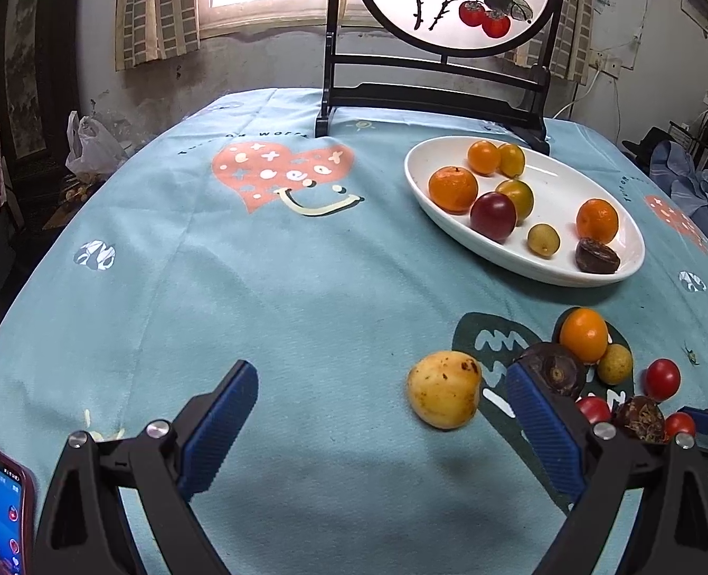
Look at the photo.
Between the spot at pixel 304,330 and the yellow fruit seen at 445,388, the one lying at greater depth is the spot at pixel 304,330.
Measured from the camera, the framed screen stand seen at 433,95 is 42.2 cm away.
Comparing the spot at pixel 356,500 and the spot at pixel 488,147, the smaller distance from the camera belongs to the spot at pixel 356,500.
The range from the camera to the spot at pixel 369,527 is 11.5 cm.
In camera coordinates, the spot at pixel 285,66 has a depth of 87.8 cm.
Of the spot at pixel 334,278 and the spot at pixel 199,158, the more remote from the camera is the spot at pixel 199,158.
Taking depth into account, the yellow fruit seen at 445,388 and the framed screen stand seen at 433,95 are 44.9 cm apart.
